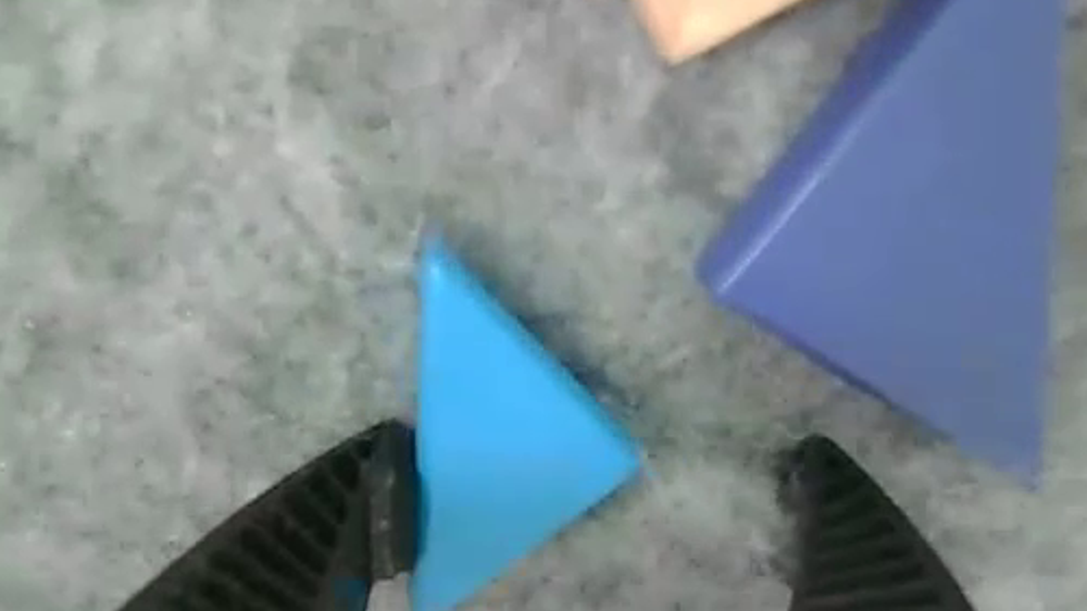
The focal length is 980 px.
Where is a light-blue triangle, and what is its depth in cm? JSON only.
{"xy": [496, 440], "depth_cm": 10.9}
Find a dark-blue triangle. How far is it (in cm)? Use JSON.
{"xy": [931, 266], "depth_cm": 10.2}
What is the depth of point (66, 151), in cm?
10.0
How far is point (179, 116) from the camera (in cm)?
9.9
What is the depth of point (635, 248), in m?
0.108
